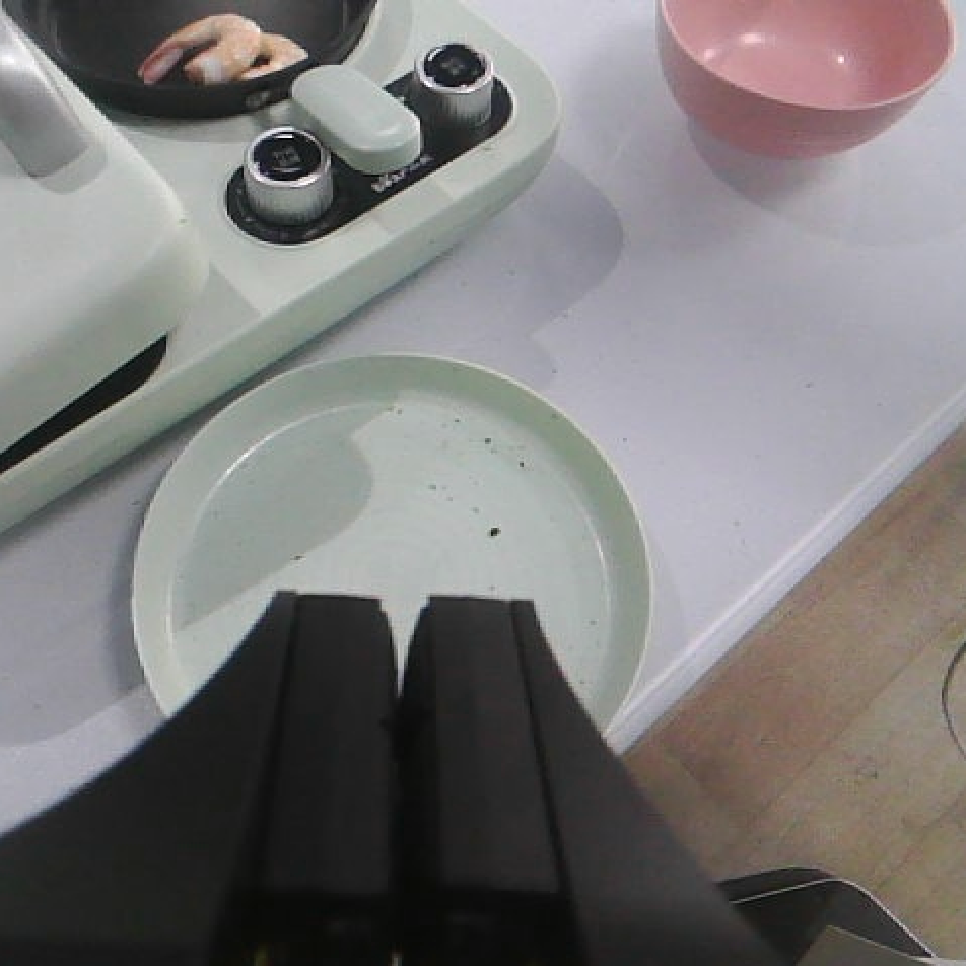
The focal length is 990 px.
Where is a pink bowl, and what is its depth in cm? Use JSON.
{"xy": [794, 80], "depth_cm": 50.3}
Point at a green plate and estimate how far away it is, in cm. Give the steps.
Location: (396, 477)
Edge pixels: (142, 528), (645, 545)
Apparent size = sqrt((645 - 142)^2 + (545 - 528)^2) = 503 px
True size ≈ 18.5 cm
Distance from the camera = focal length * true size / apparent size = 990 * 18.5 / 503 = 36.4 cm
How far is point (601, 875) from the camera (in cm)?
7.1
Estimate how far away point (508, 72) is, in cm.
43.6
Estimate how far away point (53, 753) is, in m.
0.341
